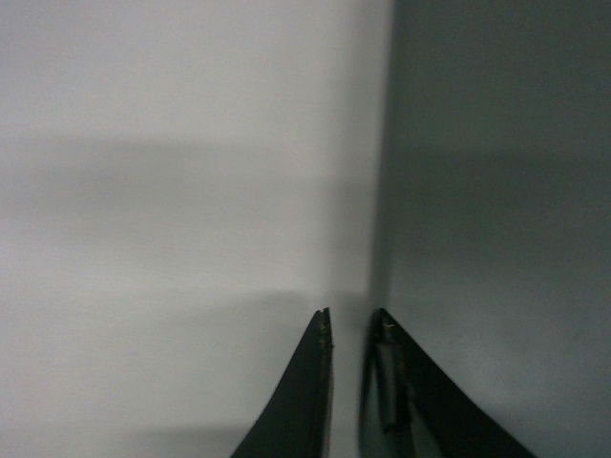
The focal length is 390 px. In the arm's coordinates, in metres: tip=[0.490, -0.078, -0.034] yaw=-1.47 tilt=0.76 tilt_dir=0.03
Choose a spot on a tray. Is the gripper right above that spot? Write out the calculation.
Tray: pixel (495, 191)
Where the gripper would land: (343, 321)
Offset right in the picture ≈ 0.043 m
Offset up in the picture ≈ 0.034 m
Picture right, in the arm's axes = (cos(yaw), sin(yaw)) = (cos(-1.47), sin(-1.47)) = (0.101, -0.995)
Picture up, in the arm's axes = (-sin(yaw), cos(yaw)) = (0.995, 0.101)
Move = offset right × picture right + offset up × picture up = 0.043 × (0.101, -0.995) + 0.034 × (0.995, 0.101) = (0.038, -0.039) m
New position = tip + move = (0.490, -0.078) + (0.038, -0.039) = (0.528, -0.117) m
Length of the move = √(0.038² + (-0.039)²) = 0.054 m
Lined up (within 0.02 m)? 0.054 ≥ 0.02, so no
